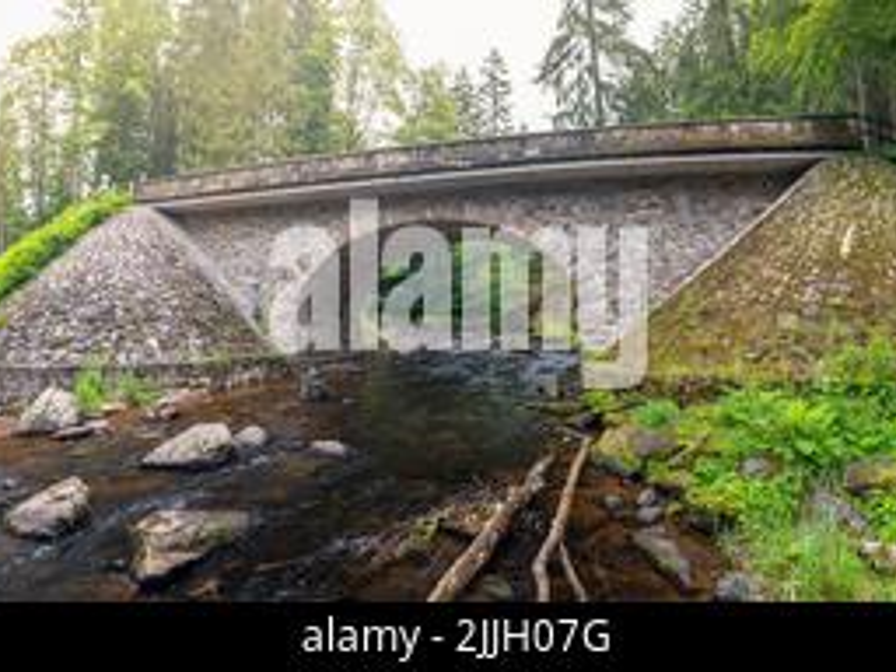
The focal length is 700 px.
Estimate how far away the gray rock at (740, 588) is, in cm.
531.1
